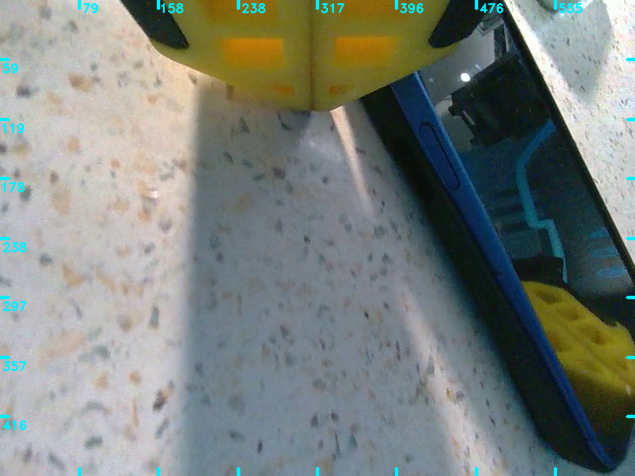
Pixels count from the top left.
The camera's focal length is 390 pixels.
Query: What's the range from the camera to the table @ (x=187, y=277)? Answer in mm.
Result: 72 mm
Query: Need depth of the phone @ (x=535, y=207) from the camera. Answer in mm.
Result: 125 mm
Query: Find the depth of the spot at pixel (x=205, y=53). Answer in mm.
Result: 65 mm
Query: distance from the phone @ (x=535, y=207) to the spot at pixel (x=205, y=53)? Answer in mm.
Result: 110 mm
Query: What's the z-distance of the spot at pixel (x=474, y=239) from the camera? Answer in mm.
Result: 97 mm
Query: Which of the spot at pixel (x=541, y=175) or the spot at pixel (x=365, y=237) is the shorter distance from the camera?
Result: the spot at pixel (x=365, y=237)
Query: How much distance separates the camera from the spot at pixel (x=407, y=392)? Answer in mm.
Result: 91 mm
